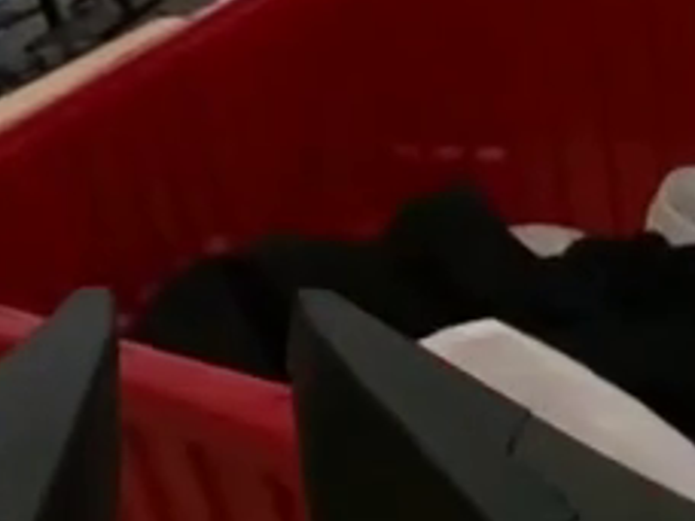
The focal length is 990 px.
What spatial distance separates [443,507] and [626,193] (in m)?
0.528

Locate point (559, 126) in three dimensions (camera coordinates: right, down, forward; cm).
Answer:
(11.3, -7.6, 58.5)

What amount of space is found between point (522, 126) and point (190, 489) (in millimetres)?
387

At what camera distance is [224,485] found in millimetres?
258

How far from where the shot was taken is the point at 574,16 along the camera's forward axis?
21.86 inches

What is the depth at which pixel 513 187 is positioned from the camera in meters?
0.620

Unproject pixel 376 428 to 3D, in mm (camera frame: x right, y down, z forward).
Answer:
(2, 13, 83)

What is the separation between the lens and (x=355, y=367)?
0.286ft

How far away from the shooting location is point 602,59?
1.828 feet

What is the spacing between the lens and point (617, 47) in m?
0.551

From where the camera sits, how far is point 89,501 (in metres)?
0.079

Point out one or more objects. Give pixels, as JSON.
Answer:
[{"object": "basket", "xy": [202, 431]}]

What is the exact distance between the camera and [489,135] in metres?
0.615

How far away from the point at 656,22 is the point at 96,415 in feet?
1.646

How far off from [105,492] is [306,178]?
1.974 feet
